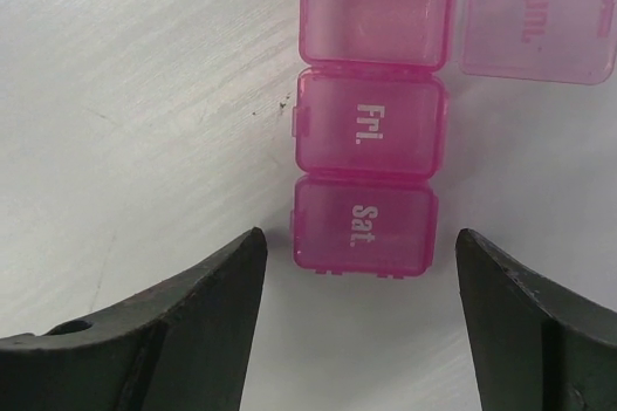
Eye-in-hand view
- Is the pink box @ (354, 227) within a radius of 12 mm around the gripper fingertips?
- Nope
